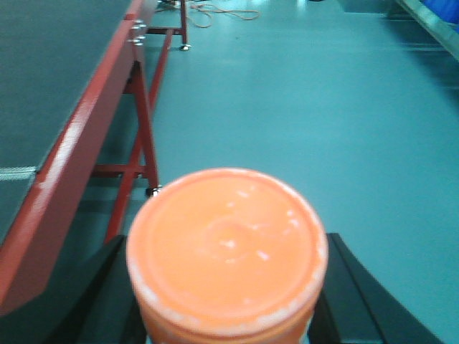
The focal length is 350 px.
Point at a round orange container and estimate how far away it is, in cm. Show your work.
Position in the image: (226, 244)
Edges: (126, 256), (327, 256)
Apparent size = 327 - 126 = 201 px
Actual size ~ 5.2 cm
Depth = focal length * actual size / apparent size = 350 * 5.2 / 201 = 9.1 cm
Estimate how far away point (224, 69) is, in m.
2.26
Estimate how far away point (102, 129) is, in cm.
73.7
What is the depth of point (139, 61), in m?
1.03
